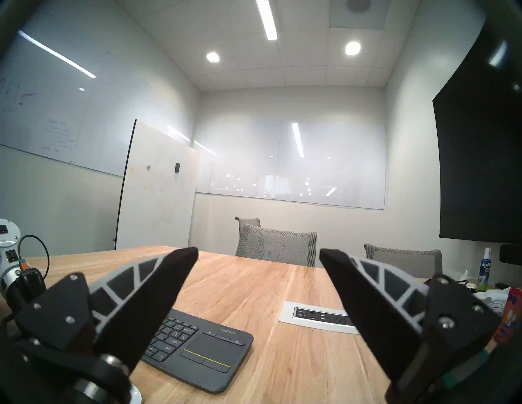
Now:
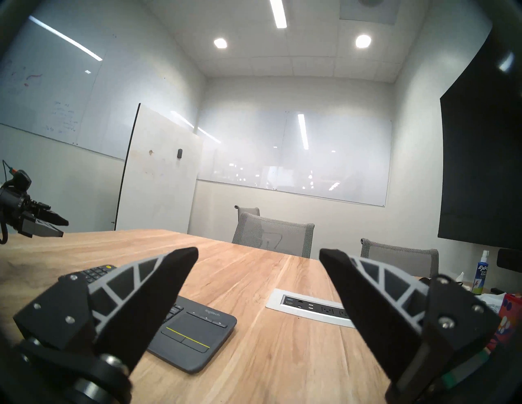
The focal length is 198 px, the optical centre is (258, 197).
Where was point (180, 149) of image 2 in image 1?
[178, 163]
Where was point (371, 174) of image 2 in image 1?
[368, 178]
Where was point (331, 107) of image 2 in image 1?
[325, 115]
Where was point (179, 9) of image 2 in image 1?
[170, 24]
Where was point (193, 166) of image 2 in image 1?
[191, 179]
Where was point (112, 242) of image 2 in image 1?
[114, 262]
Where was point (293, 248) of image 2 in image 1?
[297, 257]
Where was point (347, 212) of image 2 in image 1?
[346, 217]
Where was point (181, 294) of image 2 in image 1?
[193, 313]
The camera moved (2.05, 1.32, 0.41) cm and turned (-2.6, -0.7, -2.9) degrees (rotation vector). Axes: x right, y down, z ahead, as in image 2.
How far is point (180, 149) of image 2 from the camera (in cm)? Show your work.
Match in image 1: (178, 163)
Lens distortion: small
Corrected for the turn = (178, 163) rotated by (2.6, 0.7, 2.9) degrees = (182, 150)
Disparity in x = 182 − 180 = 2 px, too small to triangulate
Depth ≈ 262.2 cm
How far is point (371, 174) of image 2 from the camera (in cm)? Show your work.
Match in image 1: (368, 178)
Lens distortion: small
Corrected for the turn = (368, 178) rotated by (2.6, 0.7, 2.9) degrees = (373, 174)
Disparity in x = 373 − 371 = 2 px, too small to triangulate
Depth ≈ 255.4 cm
